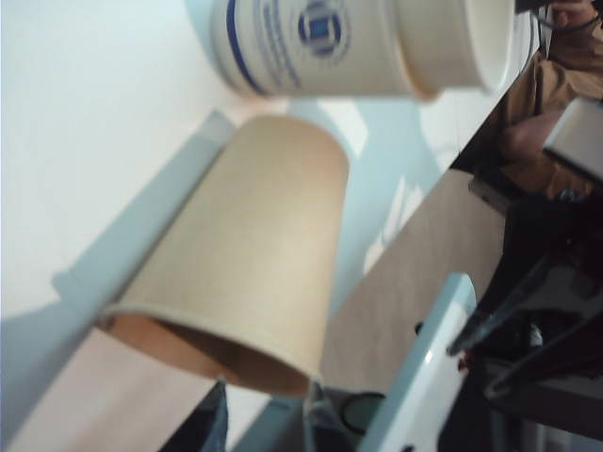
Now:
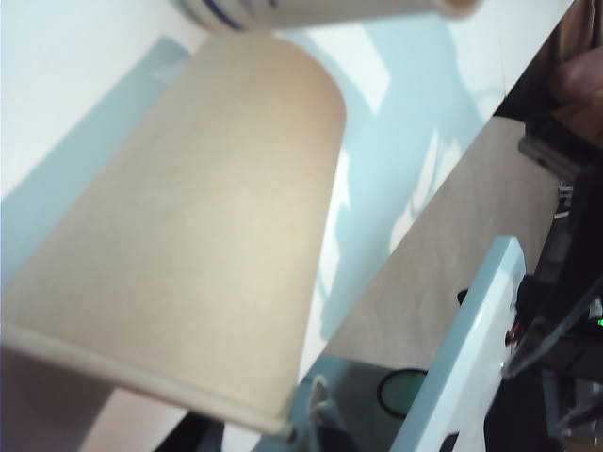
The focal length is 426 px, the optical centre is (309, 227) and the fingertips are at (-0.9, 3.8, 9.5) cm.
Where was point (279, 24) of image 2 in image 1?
[297, 95]
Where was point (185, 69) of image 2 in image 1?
[234, 140]
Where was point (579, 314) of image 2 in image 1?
[508, 313]
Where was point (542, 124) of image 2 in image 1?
[487, 170]
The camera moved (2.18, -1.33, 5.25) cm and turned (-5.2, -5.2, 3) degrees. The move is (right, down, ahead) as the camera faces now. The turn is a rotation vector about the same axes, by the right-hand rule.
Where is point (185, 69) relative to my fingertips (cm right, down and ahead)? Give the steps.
Match in image 1: (234, 140)
Lens distortion: small
Corrected for the turn = (234, 140) rotated by (5.2, 5.2, -3) degrees = (267, 103)
Parallax in x = 267 - 185 = 82 px
Pixels from centre = 267 - 309 = -42 px
Depth = (focal length × move right - pixels from centre × move ahead) / parallax = (426 × 2.18 - (-42) × 5.25) / 82 = (928.68 - (-220.5)) / 82 = 1149.18 / 82 = 14.0 cm
Right of the camera = (x - centre x) × depth / focal length = (185 - 309) × 14.0 / 426 = -4.1 cm
Down from the camera = (y - centre y) × depth / focal length = (69 - 227) × 14.0 / 426 = -5.2 cm
Offset = (right, down, depth) - fingertips = (-4.1, -5.2, 14.0) - (-0.9, 3.8, 9.5) = (-3.2, -9.0, 4.5) cm
Between the fingers? no
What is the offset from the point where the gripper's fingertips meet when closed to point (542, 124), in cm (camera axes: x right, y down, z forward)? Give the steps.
Match in image 1: (487, 170)
Lens distortion: small
Corrected for the turn = (487, 170) rotated by (5.2, 5.2, -3) degrees = (534, 116)
Parallax in x = 534 - 542 = -8 px, too small to triangulate
Estimated depth ≈ 20.6 cm
Right of the camera ≈ 11.1 cm
Down from the camera ≈ -4.9 cm
Offset = (right, down, depth) - fingertips = (11.1, -4.9, 20.6) - (-0.9, 3.8, 9.5) = (12.0, -8.7, 11.1) cm
Between the fingers? no
